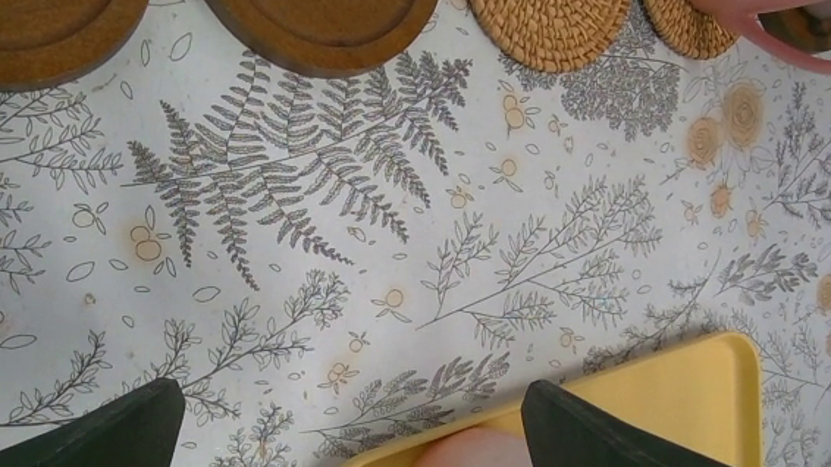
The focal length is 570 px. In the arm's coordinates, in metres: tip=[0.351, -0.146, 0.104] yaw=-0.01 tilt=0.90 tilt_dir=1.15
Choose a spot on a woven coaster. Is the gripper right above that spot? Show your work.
Woven coaster: at (555, 13)
Where the gripper would land: (252, 349)
Error right in the image ~ 0.146 m
Error up in the image ~ 0.155 m
Image right, in the arm's axes = (cos(yaw), sin(yaw)) = (cos(-0.01), sin(-0.01)) = (1.000, -0.010)
Image up, in the arm's axes = (-sin(yaw), cos(yaw)) = (0.010, 1.000)
Move = error right * image right + error up * image up = 0.146 * (1.000, -0.010) + 0.155 * (0.010, 1.000) = (0.148, 0.154) m
New position = tip + move = (0.351, -0.146) + (0.148, 0.154) = (0.499, 0.008) m
Length of the move = sqrt(0.148**2 + 0.154**2) = 0.214 m
Lined up (within 0.02 m)? 0.214 >= 0.02, so no
